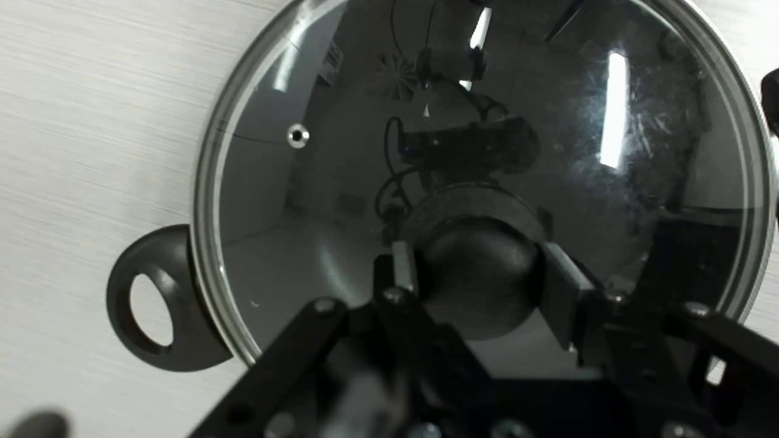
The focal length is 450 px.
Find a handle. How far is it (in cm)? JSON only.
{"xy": [155, 257], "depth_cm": 24.0}
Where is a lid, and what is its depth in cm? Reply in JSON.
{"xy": [552, 116], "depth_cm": 20.0}
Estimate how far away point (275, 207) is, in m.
0.22
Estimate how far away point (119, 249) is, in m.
0.37
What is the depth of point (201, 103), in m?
0.33
